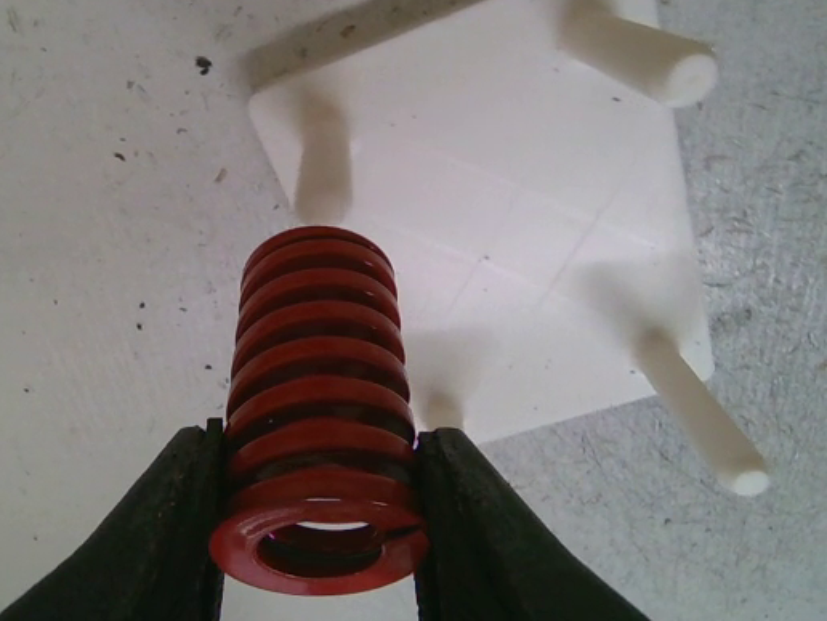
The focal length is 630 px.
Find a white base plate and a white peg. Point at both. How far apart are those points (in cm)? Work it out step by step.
White base plate: pixel (518, 183), depth ≈ 19.9 cm
White peg: pixel (715, 435), depth ≈ 18.4 cm
Difference across the image ≈ 9.4 cm
Depth difference = 19.9 - 18.4 = 1.5 cm
Total distance = √(difference across the image² + depth difference²) = √(9.4² + 1.5²) = 9.5 cm
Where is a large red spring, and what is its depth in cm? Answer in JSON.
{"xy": [322, 517], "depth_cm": 7.7}
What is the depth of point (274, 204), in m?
0.219
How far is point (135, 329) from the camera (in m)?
0.244
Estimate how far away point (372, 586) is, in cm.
8.8
